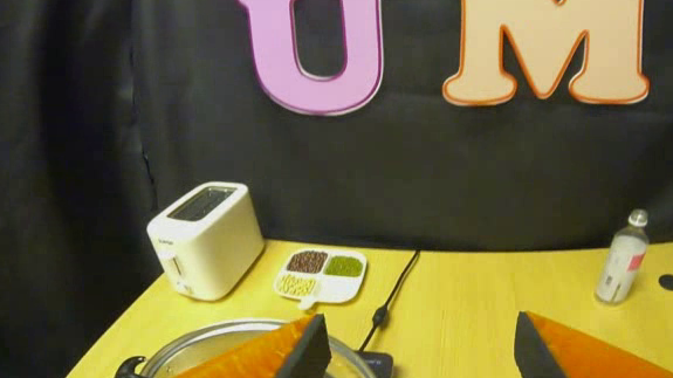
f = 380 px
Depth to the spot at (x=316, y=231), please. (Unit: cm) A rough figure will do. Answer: About 76 cm.
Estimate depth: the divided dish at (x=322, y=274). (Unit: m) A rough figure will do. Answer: About 0.67 m.
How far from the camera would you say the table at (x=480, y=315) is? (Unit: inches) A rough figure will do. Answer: About 21 in.
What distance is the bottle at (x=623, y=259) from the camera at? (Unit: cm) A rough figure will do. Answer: About 42 cm.
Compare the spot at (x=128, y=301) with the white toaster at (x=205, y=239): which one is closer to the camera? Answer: The white toaster at (x=205, y=239).
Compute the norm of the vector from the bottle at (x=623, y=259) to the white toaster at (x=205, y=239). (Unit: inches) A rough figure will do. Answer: About 26 in.
